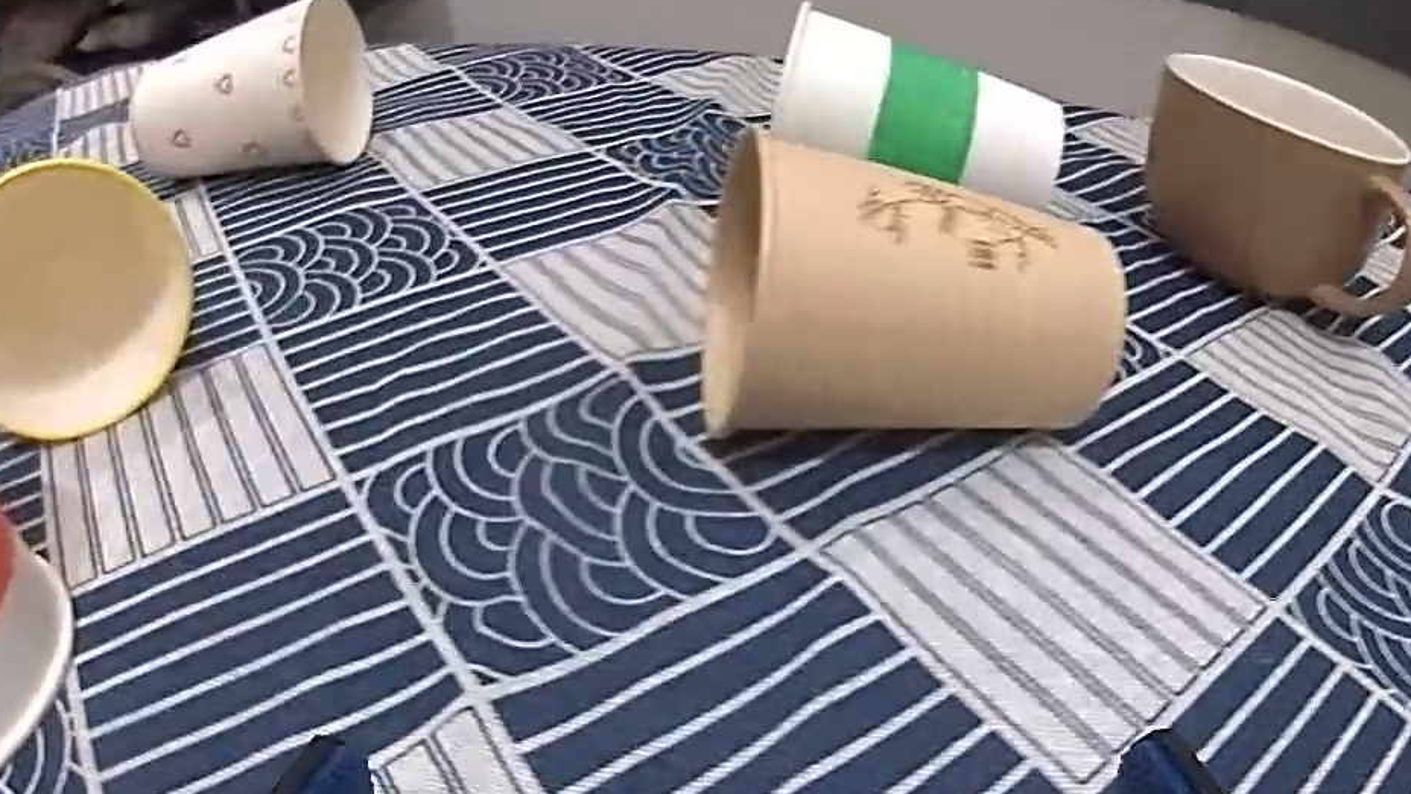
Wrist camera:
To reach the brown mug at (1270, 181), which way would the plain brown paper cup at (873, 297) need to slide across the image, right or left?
right
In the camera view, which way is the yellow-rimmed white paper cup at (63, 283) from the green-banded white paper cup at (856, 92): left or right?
left
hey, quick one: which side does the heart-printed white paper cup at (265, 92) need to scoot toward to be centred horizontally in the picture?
right
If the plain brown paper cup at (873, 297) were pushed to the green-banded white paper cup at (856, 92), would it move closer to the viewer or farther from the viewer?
farther
